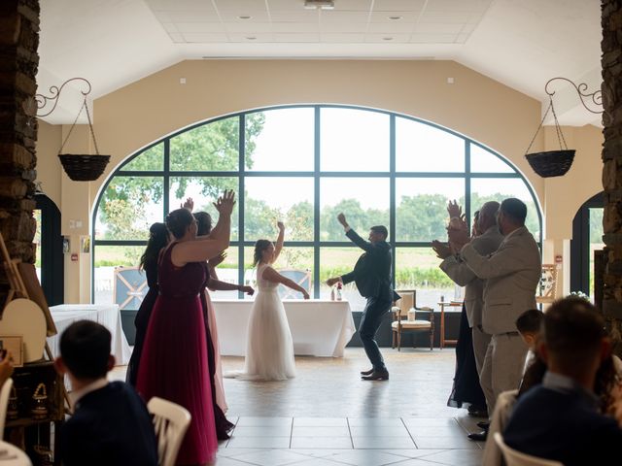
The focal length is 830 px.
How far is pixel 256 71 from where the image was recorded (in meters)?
12.1

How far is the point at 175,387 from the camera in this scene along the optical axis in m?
5.08

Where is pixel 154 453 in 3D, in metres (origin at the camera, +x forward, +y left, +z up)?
(2.67, 0.50, -0.71)

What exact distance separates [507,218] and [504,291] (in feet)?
1.60

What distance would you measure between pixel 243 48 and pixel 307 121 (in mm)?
1614

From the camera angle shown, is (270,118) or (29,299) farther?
(270,118)

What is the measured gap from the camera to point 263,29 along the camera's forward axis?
10.5 m

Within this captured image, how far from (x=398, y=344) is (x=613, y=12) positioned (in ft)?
23.9

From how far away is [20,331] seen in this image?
176 inches

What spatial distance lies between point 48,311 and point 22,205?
66 cm

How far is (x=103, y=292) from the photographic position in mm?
12320

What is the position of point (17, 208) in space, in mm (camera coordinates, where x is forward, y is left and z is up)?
(5016, 1771, 149)

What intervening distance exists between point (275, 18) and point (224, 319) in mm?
3938

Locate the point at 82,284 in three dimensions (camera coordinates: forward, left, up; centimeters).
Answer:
(1201, 330, -75)

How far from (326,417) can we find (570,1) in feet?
16.1

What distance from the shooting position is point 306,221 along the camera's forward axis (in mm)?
12477

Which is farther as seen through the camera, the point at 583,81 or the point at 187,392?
the point at 583,81

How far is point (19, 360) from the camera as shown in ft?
14.6

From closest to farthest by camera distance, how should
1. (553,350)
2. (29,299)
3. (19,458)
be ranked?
1. (553,350)
2. (19,458)
3. (29,299)

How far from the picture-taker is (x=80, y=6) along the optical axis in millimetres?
8727

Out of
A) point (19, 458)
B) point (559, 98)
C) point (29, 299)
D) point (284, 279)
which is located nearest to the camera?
point (19, 458)

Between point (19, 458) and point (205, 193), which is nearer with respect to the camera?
point (19, 458)

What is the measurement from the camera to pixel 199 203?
1241 cm
